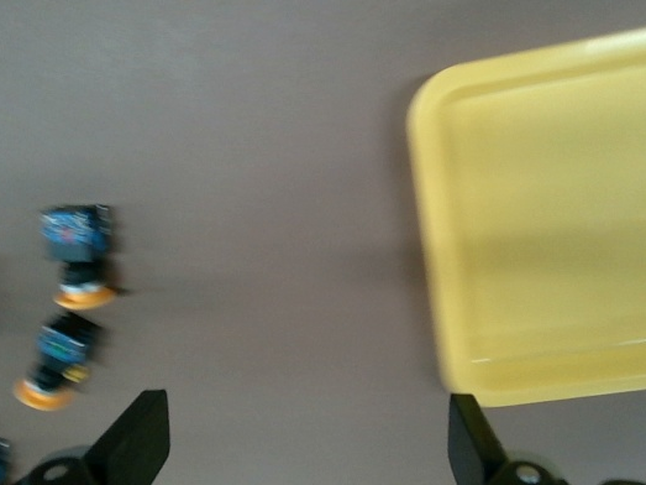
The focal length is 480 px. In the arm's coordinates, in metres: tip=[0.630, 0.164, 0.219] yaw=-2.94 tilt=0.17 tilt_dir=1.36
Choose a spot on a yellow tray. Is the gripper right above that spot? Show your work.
Yellow tray: at (577, 165)
Spot straight below the gripper: (347, 232)
Gap right in the picture ≈ 0.169 m
Gap up in the picture ≈ 0.052 m
Picture right, in the arm's axes = (cos(yaw), sin(yaw)) = (cos(-2.94), sin(-2.94)) = (-0.980, -0.200)
Picture up, in the arm's axes = (-sin(yaw), cos(yaw)) = (0.200, -0.980)
Move = gap right × picture right + gap up × picture up = 0.169 × (-0.980, -0.200) + 0.052 × (0.200, -0.980) = (-0.155, -0.085) m
Goal = tip + move = (0.630, 0.164) + (-0.155, -0.085) = (0.475, 0.079) m
Length of the move = √((-0.155)² + (-0.085)²) = 0.177 m
Lined up (within 0.02 m)? 0.177 ≥ 0.02, so no
